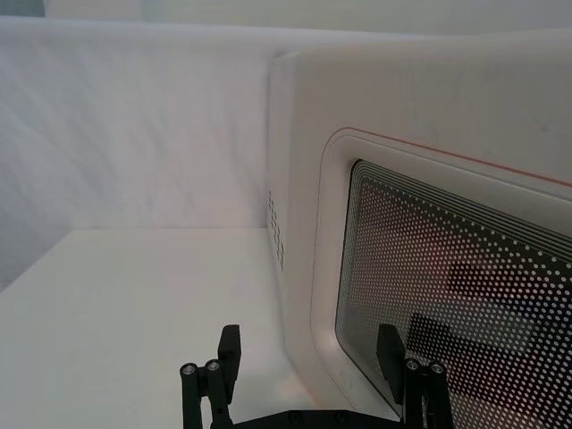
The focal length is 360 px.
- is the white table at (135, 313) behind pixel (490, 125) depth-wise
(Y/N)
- Y
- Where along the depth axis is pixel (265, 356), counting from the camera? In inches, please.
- 12.7 inches
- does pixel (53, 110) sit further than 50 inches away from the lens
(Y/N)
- N
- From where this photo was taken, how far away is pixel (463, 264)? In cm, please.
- 14.0 centimeters
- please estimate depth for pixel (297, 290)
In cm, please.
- 26.5 centimeters
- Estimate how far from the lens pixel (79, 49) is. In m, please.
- 0.455 meters
